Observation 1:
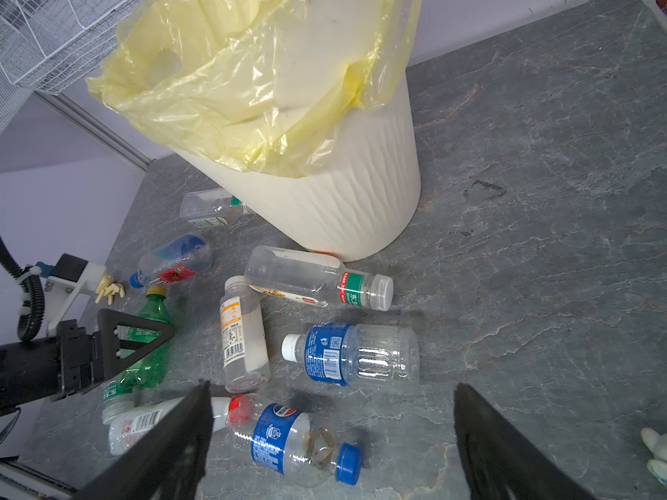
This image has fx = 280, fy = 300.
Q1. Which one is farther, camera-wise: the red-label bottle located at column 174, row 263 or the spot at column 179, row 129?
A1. red-label bottle located at column 174, row 263

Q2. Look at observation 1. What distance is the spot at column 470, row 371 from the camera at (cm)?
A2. 30.2

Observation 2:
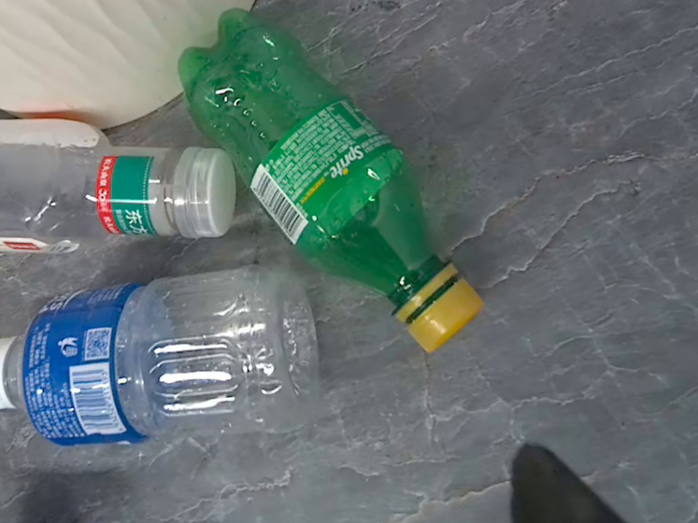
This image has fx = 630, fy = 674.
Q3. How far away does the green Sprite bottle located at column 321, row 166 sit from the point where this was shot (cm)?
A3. 25.4

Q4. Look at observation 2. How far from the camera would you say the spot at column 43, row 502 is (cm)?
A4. 32.5

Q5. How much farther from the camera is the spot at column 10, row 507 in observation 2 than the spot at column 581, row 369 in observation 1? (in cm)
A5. 6.2

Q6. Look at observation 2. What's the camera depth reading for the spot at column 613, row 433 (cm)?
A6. 28.3

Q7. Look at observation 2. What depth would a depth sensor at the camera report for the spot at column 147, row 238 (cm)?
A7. 33.0

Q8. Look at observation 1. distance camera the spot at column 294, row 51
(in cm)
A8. 15.1

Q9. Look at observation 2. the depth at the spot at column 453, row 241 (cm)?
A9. 30.1

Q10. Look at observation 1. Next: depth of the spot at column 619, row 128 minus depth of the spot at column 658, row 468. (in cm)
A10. 12.8

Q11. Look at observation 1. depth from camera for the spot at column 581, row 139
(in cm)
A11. 34.5

